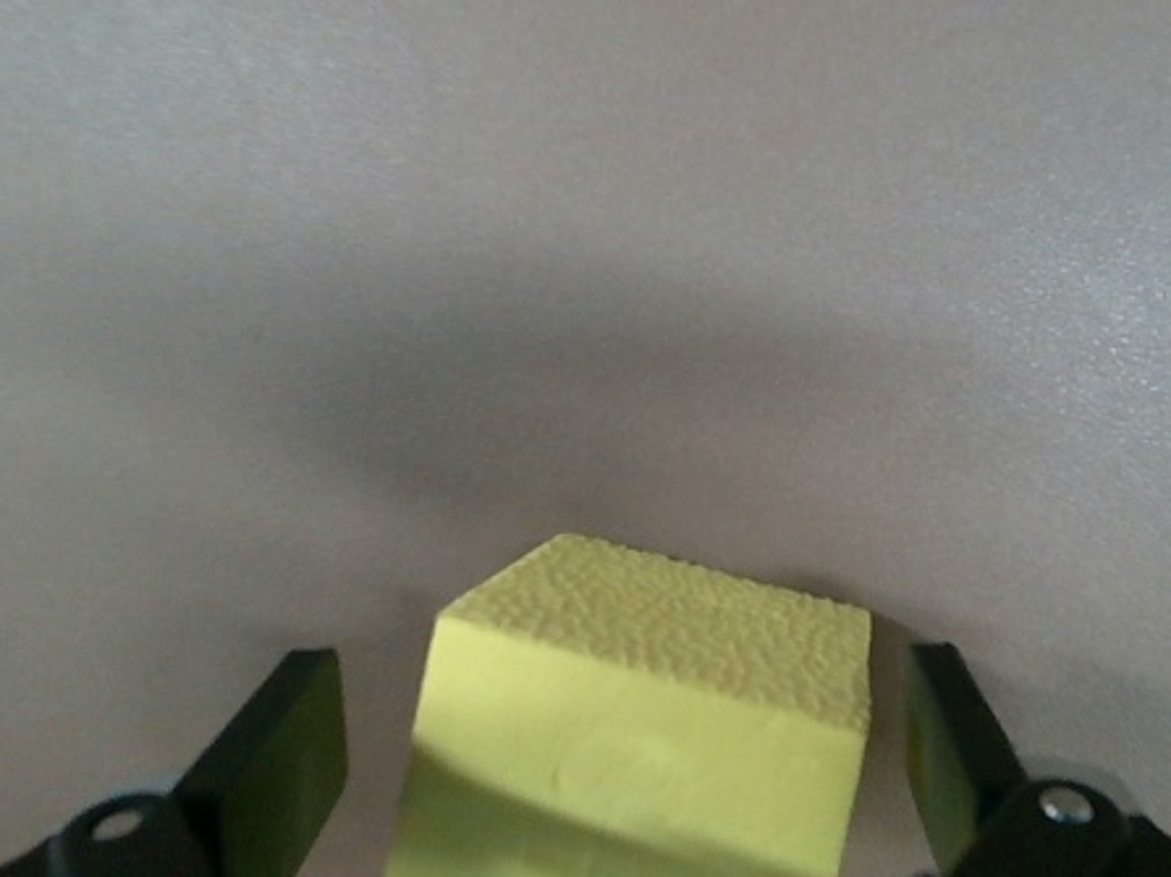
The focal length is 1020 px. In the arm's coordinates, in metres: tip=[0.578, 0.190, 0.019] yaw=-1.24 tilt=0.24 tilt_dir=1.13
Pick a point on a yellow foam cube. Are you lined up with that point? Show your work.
Yellow foam cube: pixel (643, 723)
Where the gripper would land: (625, 665)
Offset right in the image ≈ 0.011 m
Offset up in the image ≈ 0.004 m
Image right, in the arm's axes = (cos(yaw), sin(yaw)) = (cos(-1.24), sin(-1.24)) = (0.325, -0.946)
Image up, in the arm's axes = (-sin(yaw), cos(yaw)) = (0.946, 0.325)
Move = offset right * image right + offset up * image up = 0.011 * (0.325, -0.946) + 0.004 * (0.946, 0.325) = (0.007, -0.009) m
Target = tip + move = (0.578, 0.190) + (0.007, -0.009) = (0.585, 0.181) m
Distance to move = sqrt(0.007^2 + (-0.009)^2) = 0.011 m
Lined up (within 0.02 m)? 0.011 < 0.02, so yes
